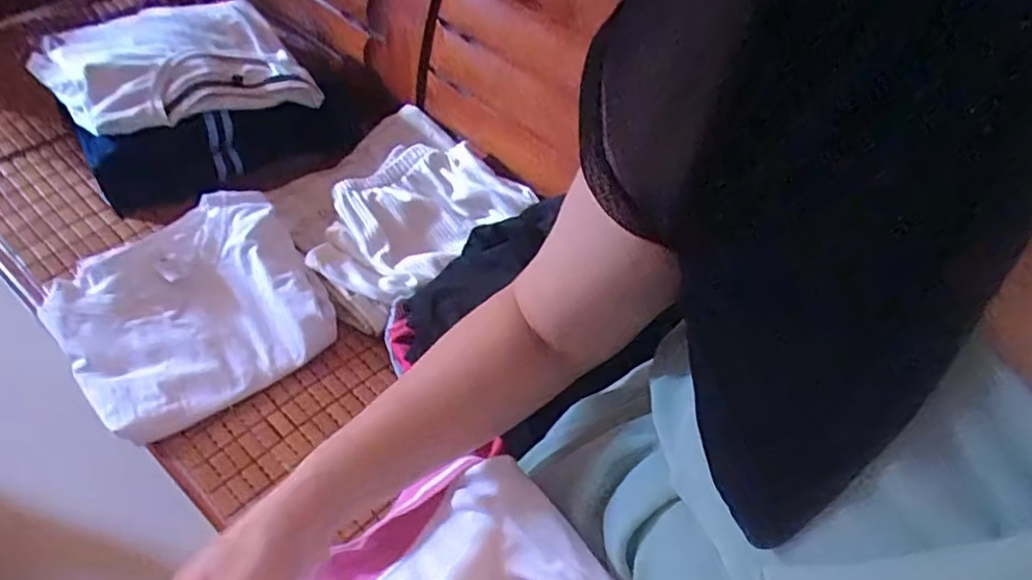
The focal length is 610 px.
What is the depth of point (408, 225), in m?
0.674
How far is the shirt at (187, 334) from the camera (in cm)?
61.1
